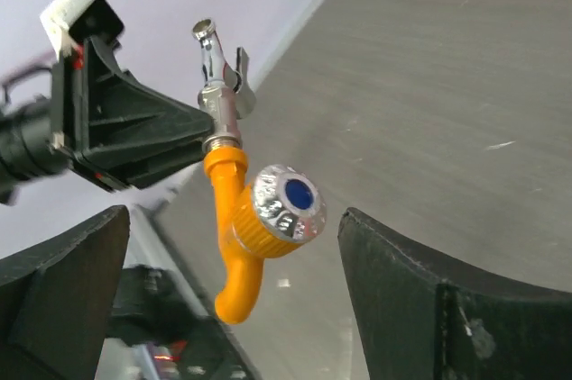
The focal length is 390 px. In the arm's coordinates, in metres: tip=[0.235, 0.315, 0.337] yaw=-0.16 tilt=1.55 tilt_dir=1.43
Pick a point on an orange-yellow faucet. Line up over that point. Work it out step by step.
Orange-yellow faucet: pixel (271, 211)
Where the gripper would land: (441, 364)
Gap right in the picture: about 0.000 m
Gap up in the picture: about 0.018 m
Picture right, in the arm's axes = (cos(yaw), sin(yaw)) = (cos(-0.16), sin(-0.16)) = (0.987, -0.159)
Picture up, in the arm's axes = (-sin(yaw), cos(yaw)) = (0.159, 0.987)
Move = gap right * picture right + gap up * picture up = 0.000 * (0.987, -0.159) + 0.018 * (0.159, 0.987) = (0.003, 0.018) m
New position = tip + move = (0.235, 0.315) + (0.003, 0.018) = (0.238, 0.333) m
Distance to move = sqrt(0.003^2 + 0.018^2) = 0.018 m
Lined up before the move (within 0.02 m)? 0.018 < 0.02, so yes
